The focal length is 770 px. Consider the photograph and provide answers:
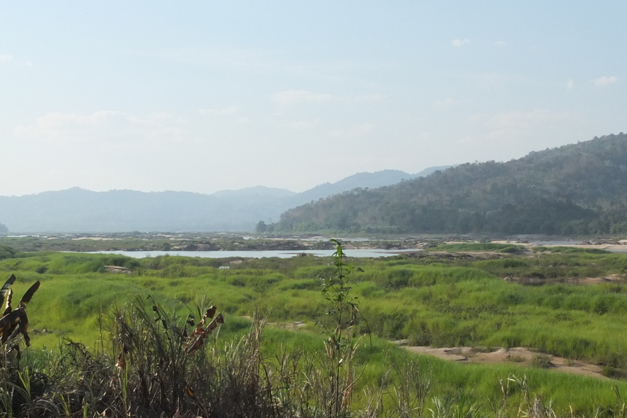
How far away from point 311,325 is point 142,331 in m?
14.1

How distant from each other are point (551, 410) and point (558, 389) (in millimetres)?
5625

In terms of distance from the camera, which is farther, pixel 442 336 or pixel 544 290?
pixel 544 290

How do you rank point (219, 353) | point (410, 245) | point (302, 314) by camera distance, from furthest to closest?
1. point (410, 245)
2. point (302, 314)
3. point (219, 353)

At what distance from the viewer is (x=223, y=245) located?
252ft

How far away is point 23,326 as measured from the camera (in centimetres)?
559

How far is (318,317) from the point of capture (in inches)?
798

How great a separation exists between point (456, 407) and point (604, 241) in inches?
2763

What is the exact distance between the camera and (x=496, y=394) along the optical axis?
1027 centimetres

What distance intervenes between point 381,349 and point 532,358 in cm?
313

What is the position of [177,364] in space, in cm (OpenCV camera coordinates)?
(-84, 98, 491)

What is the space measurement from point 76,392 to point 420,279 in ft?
78.9

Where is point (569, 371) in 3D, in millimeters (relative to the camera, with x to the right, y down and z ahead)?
(4511, 2864, 13162)

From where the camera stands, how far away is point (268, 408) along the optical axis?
4976 mm

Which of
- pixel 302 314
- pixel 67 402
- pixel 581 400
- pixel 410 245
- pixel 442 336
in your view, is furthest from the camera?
pixel 410 245

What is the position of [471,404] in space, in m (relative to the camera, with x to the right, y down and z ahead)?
(1.43, 1.77, 6.82)

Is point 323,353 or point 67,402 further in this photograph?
point 323,353

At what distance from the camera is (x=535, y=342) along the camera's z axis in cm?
1610

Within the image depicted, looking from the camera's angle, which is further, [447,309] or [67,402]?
[447,309]

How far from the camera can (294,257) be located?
1857 inches

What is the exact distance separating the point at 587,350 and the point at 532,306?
6.67 meters

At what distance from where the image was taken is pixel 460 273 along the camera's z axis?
95.9 ft

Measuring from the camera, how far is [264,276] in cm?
3146
